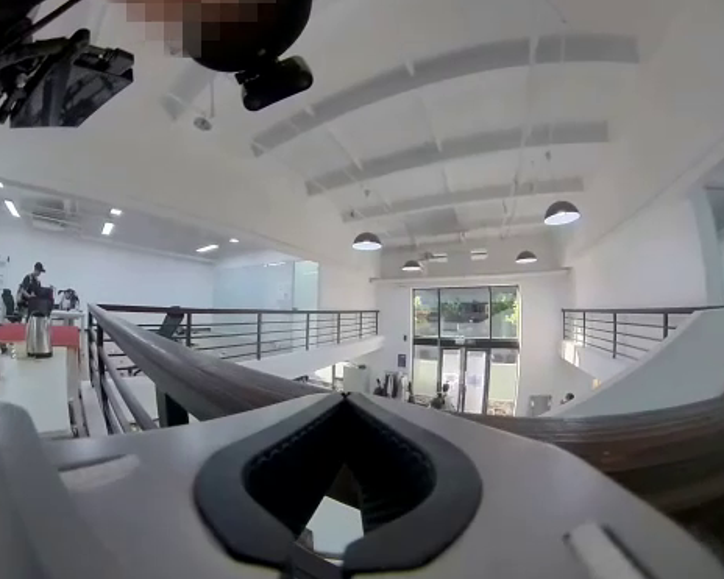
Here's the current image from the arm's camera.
What's the z-distance of point (283, 122) from the camera, in cm? No need to be exact. Write numbers in words. -> Two hundred fifty-one centimetres
How far does the camera sit from point (287, 161), in cm? No need to be exact. Write numbers in words. -> Three hundred thirty centimetres
Please compare point (237, 203) and point (295, 167) and say which is nearer to the camera. -> Point (237, 203)
